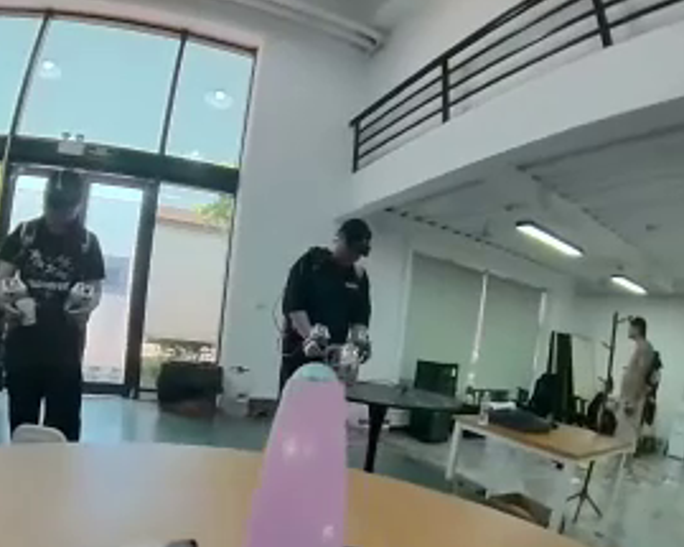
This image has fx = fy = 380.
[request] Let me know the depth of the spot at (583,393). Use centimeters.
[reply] 541.2cm
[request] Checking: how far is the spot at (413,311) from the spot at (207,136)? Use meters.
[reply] 2.958m
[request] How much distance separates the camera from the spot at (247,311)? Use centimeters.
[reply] 360.9cm
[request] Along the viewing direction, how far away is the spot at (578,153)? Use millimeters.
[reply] 2521mm
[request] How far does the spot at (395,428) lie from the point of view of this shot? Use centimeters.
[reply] 409.2cm
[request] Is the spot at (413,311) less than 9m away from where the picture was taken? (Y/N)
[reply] Y
